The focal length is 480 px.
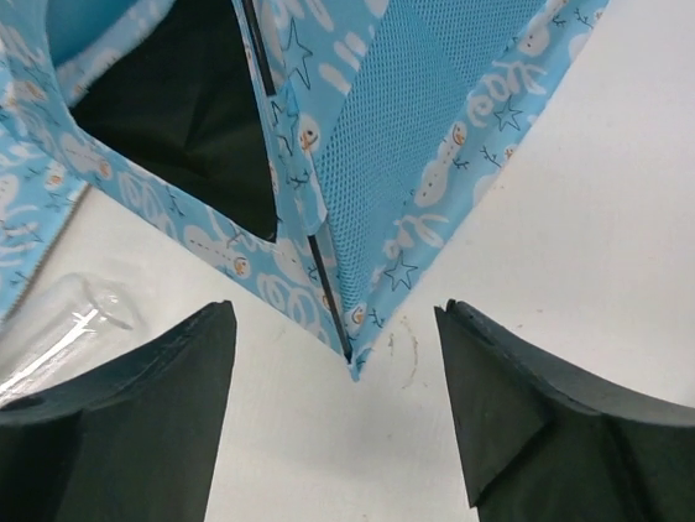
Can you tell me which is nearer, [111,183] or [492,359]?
[492,359]

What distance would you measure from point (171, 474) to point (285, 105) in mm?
154

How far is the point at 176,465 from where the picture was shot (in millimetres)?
94

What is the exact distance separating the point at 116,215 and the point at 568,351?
36.4 cm

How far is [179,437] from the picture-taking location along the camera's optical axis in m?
0.10

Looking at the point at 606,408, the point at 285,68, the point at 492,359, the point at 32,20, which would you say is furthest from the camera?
the point at 32,20

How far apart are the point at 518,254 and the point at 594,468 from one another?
0.954 feet

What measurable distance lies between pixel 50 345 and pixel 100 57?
25.0cm

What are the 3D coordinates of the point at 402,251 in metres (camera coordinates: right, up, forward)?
(0.038, 0.006, 0.320)

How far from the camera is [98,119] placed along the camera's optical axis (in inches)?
16.27

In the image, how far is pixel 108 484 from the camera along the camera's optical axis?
0.219 feet

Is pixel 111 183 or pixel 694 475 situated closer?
pixel 694 475

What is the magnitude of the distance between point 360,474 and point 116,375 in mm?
253

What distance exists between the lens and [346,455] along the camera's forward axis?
310mm

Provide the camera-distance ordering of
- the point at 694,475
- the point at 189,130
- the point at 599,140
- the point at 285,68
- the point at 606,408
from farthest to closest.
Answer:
the point at 189,130, the point at 599,140, the point at 285,68, the point at 606,408, the point at 694,475

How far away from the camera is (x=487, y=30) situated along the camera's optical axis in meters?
0.30

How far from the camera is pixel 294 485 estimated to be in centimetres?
30.9

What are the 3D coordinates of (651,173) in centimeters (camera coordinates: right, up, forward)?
(21.7, 6.2, 33.7)

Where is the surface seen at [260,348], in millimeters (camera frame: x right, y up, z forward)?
(-62, -62, 343)

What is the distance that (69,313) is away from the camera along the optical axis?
14.82 inches

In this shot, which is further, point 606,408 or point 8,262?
point 8,262

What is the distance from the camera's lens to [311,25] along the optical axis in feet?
0.67

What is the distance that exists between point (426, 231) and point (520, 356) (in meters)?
0.24
